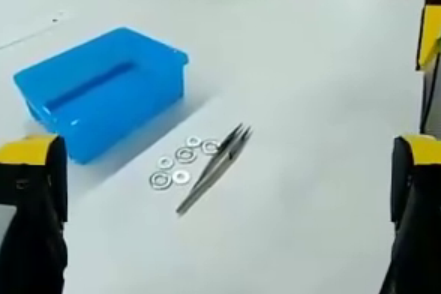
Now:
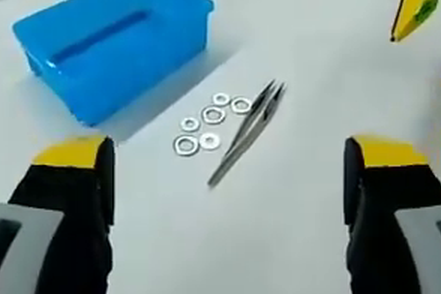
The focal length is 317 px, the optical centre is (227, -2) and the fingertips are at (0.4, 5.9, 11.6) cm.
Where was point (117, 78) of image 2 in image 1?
[103, 124]
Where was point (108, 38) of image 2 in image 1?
[97, 87]
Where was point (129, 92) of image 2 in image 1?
[114, 135]
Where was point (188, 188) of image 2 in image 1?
[160, 217]
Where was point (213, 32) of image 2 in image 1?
[190, 81]
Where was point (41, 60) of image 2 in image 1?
[38, 107]
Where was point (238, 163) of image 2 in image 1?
[205, 195]
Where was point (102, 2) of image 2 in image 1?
[92, 54]
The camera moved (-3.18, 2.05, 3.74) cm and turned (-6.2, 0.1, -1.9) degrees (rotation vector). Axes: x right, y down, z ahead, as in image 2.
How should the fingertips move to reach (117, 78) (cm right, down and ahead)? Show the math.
In image 1: (103, 124)
Lens distortion: too large to triangulate
Depth ≈ 22.7 cm
Right of the camera ≈ -8.4 cm
Down from the camera ≈ 6.1 cm
From the fingertips = (right, down, depth) − fingertips = (-8.4, 6.1, 22.7) − (0.4, 5.9, 11.6) = (-8.8, 0.2, 11.1) cm
Is that point where the fingertips would close? no
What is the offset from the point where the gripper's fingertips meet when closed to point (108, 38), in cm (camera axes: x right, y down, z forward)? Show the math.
In image 1: (97, 87)
Lens distortion: too large to triangulate
Depth ≈ 32.2 cm
Right of the camera ≈ -12.7 cm
Down from the camera ≈ 4.3 cm
From the fingertips = (right, down, depth) − fingertips = (-12.7, 4.3, 32.2) − (0.4, 5.9, 11.6) = (-13.1, -1.6, 20.6) cm
Is that point where the fingertips would close? no
